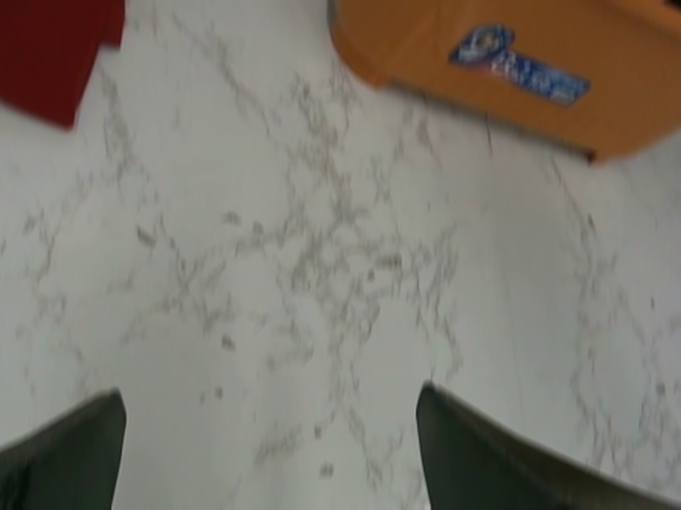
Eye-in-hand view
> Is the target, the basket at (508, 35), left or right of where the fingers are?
Right
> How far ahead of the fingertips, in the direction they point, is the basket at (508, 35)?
Approx. 35 centimeters
